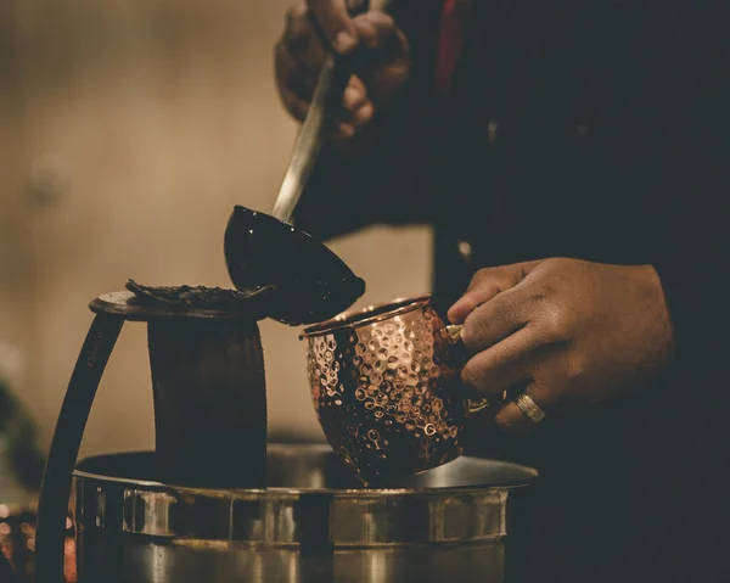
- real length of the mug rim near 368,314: 0.08 meters.
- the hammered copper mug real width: 0.09 meters.
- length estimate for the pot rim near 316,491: 0.24 meters.
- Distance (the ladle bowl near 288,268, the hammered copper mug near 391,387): 0.09 meters.
